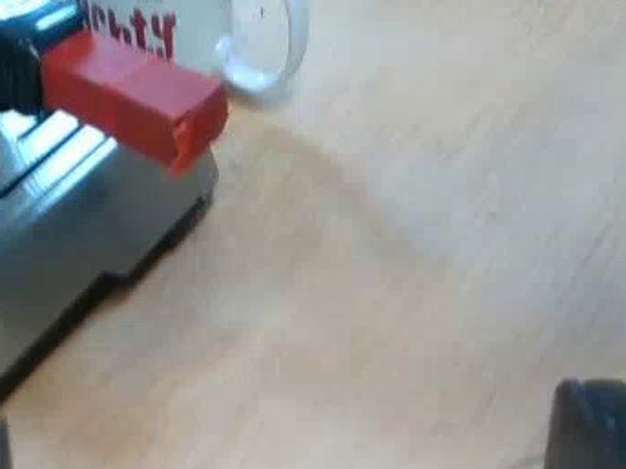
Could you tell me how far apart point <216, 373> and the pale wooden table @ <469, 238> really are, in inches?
Estimated: 5.1in.
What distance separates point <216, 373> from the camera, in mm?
It's 411mm away.
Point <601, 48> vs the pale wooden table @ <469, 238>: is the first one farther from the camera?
yes
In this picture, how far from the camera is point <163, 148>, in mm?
That's 264mm.
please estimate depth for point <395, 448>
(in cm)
Estimated at 38.7cm.
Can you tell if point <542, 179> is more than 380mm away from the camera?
yes
